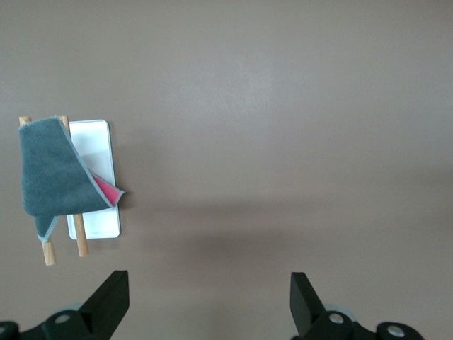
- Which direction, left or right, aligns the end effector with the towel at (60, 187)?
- left
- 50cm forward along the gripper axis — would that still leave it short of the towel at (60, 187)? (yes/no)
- no
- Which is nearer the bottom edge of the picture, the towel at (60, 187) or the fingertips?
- the fingertips
